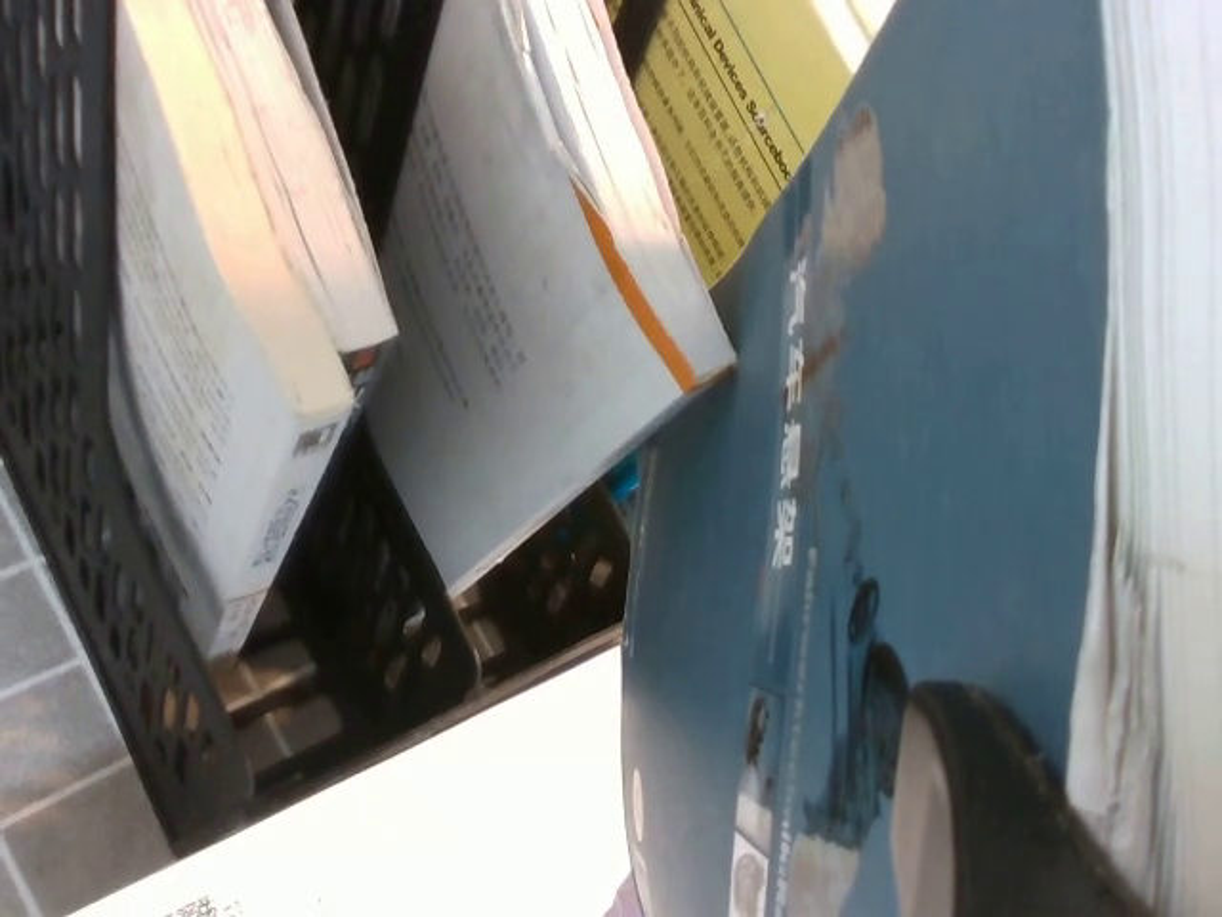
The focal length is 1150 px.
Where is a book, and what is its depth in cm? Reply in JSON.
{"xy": [548, 297], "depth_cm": 29.3}
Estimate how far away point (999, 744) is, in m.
0.094
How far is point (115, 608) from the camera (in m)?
0.386
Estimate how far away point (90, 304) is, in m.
0.327
